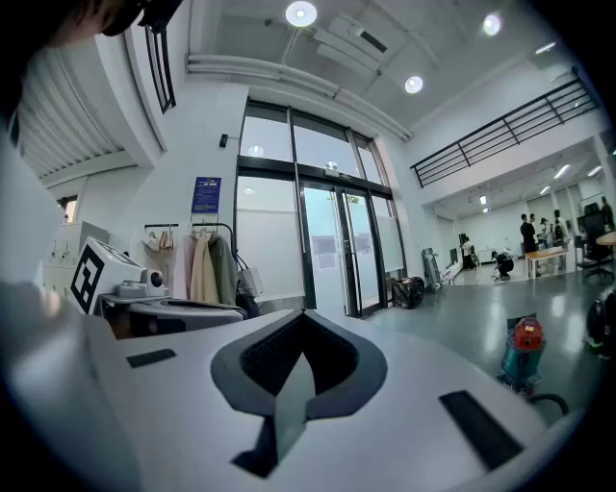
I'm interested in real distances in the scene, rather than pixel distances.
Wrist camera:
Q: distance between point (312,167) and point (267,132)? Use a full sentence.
distance from point (312,167) to point (267,132) is roughly 1.07 metres
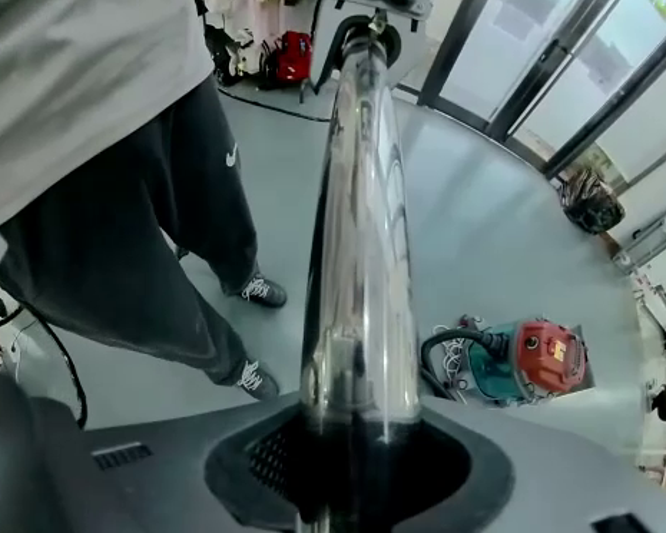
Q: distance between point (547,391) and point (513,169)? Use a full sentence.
distance from point (547,391) to point (513,169) is roughly 2.08 metres
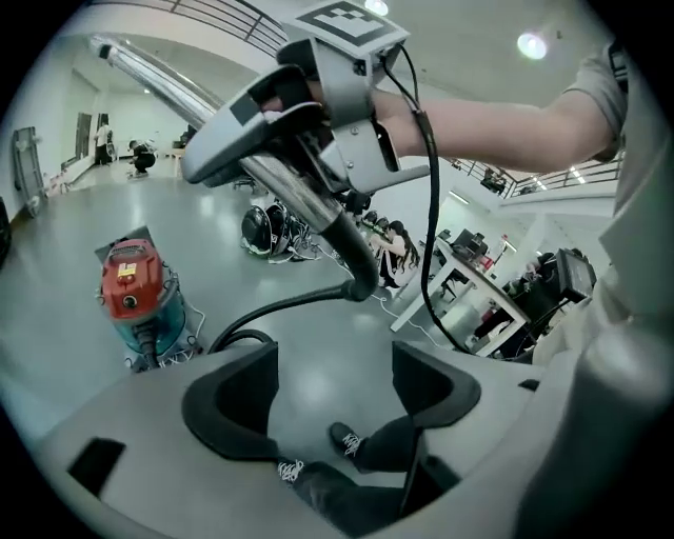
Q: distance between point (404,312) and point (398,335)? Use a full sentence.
distance from point (404,312) to point (398,335) is roughly 0.22 metres
